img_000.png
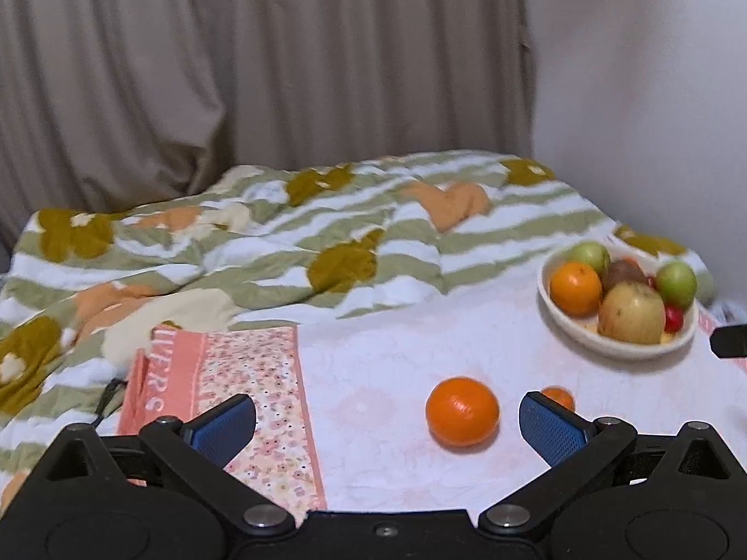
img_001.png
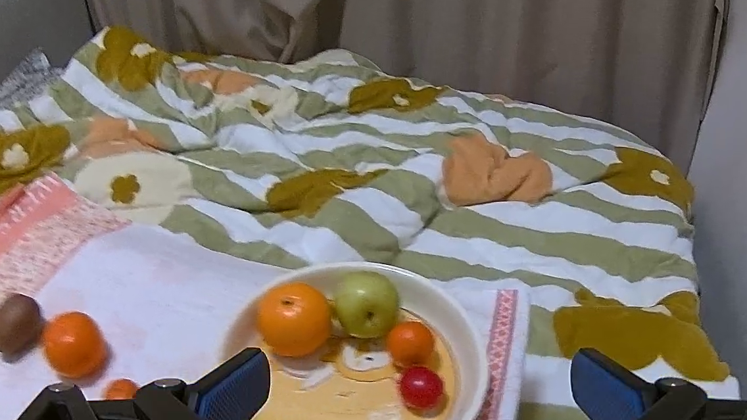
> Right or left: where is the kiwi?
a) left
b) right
a
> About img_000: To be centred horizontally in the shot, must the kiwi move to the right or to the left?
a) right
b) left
b
